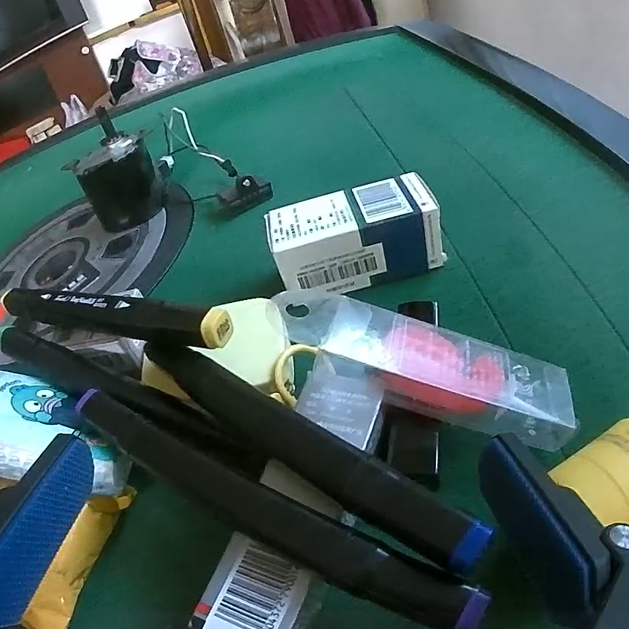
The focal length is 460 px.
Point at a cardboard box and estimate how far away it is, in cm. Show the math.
Location: (374, 232)
Edges: (275, 259), (439, 217)
Size in the image = √((439 − 275)² + (259 − 217)²) = 169 px
True size ≈ 7.2 cm
Distance from the camera = focal length × true size / size in the image = 460 × 7.2 / 169 = 19.6 cm
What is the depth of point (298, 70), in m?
0.494
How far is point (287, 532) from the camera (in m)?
0.101
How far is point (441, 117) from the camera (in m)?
0.314
